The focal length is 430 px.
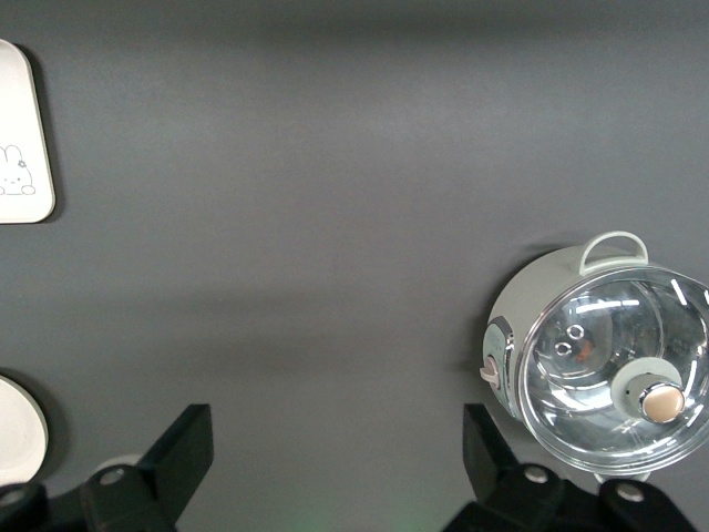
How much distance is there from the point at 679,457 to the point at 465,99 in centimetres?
49.1

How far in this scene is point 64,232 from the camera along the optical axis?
1.880 feet

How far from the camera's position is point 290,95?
20.98 inches

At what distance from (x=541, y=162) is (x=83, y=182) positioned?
0.595 m

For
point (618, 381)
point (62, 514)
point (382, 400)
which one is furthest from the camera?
point (382, 400)

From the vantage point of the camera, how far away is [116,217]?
0.568 m

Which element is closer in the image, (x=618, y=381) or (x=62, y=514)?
(x=62, y=514)

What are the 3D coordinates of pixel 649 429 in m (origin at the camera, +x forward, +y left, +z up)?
(0.487, -0.336, -0.186)

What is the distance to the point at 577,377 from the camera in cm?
52.7

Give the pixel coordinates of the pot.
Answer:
[610,366]

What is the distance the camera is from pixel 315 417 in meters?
0.627

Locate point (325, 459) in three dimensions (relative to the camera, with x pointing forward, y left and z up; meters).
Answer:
(0.642, 0.048, -0.288)

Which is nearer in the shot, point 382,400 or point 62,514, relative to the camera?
point 62,514

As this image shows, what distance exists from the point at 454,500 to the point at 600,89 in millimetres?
613

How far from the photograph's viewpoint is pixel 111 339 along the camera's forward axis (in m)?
0.605

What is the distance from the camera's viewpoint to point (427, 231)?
567 millimetres

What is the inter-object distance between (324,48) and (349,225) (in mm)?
219

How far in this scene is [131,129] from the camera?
1.782ft
